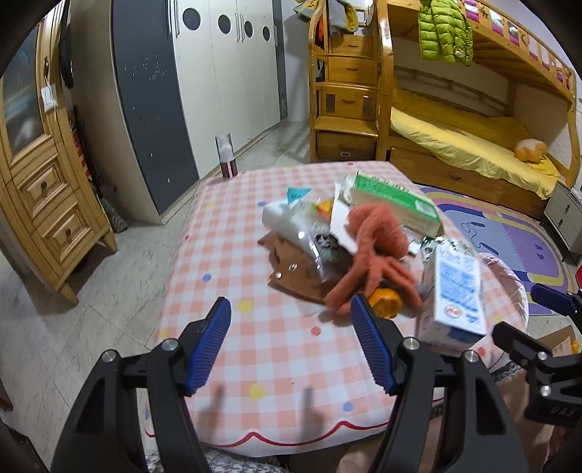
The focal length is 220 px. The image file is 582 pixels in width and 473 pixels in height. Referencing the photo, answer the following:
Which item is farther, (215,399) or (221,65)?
(221,65)

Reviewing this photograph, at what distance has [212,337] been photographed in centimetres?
8.9

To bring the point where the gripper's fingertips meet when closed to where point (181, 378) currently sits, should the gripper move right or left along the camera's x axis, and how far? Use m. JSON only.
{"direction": "left", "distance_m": 0.036}

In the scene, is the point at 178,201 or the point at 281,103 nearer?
the point at 178,201

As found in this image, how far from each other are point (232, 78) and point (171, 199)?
101.5cm

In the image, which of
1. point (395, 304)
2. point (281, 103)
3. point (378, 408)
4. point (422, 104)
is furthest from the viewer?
point (281, 103)

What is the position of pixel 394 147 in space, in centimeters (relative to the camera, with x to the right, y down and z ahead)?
(63.3, -59.7, 116.0)

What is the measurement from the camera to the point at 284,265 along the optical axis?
0.24m

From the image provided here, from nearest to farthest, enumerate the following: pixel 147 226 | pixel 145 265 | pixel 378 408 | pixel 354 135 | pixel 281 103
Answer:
pixel 378 408 < pixel 145 265 < pixel 147 226 < pixel 354 135 < pixel 281 103

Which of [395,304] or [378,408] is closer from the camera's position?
[378,408]

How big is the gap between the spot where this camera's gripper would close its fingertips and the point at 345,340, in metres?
0.10

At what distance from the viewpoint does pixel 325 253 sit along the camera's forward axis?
0.21 meters

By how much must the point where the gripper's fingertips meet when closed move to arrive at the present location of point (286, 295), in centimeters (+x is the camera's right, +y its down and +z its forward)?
(-0.4, 1.7, 10.2)

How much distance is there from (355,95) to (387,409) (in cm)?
171.0

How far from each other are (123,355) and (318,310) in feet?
2.52

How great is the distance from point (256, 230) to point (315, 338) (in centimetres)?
17.5

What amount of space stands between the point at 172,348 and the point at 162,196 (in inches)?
45.38

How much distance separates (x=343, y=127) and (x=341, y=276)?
4.473ft

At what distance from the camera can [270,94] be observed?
1897 mm

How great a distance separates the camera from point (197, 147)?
1.17 meters

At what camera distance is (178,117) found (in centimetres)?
93.2

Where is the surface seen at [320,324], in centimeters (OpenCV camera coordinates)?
(2.9, 7.5, 20.5)

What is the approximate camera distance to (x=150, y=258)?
89.0 cm

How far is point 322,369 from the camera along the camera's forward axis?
0.563ft

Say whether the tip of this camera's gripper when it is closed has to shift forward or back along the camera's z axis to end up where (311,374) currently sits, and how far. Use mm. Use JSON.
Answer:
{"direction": "forward", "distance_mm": 39}

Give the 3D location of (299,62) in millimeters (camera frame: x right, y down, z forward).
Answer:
(113, -2156, 1987)

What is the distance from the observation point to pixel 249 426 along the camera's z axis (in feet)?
0.45
